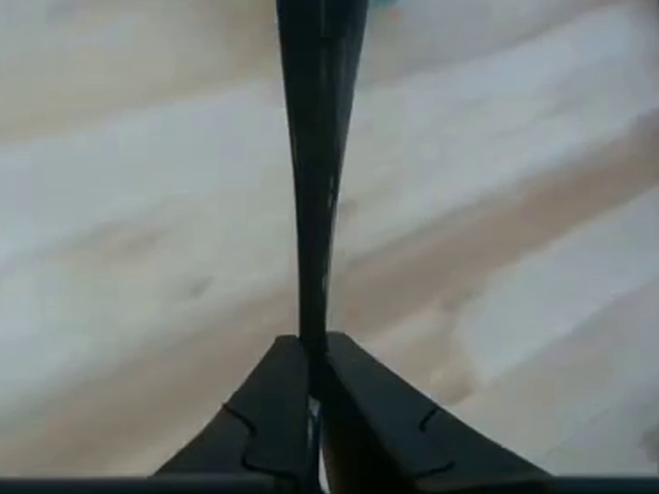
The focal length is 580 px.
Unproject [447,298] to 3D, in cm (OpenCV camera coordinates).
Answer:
(5.5, 2.5, 28.2)

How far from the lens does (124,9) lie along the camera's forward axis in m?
0.25

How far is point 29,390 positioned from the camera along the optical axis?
19.2cm

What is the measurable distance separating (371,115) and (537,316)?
0.431ft

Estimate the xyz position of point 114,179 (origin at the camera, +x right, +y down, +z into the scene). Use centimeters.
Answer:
(-8.8, -2.8, 22.6)

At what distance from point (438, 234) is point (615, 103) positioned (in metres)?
0.17

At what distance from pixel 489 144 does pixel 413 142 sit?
4.9 centimetres

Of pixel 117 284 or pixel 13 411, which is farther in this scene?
pixel 117 284

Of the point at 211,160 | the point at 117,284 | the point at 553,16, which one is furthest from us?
the point at 553,16

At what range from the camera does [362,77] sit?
0.29 m

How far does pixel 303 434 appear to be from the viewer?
6.8cm

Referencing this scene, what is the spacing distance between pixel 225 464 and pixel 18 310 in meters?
0.17

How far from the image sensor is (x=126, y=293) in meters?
0.22

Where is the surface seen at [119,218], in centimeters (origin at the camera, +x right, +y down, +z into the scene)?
(-8.4, -1.1, 22.2)

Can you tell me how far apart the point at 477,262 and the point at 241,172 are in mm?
126

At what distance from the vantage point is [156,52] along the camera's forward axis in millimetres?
249

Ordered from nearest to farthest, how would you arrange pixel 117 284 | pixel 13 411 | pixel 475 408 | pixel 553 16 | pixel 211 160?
pixel 13 411 → pixel 117 284 → pixel 211 160 → pixel 475 408 → pixel 553 16

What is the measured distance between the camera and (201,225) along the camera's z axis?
0.24 m

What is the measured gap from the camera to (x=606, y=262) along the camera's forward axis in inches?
13.16

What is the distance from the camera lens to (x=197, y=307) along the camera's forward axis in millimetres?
227

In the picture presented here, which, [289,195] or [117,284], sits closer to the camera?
[117,284]

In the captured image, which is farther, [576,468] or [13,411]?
[576,468]

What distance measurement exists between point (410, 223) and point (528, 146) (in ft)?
0.32
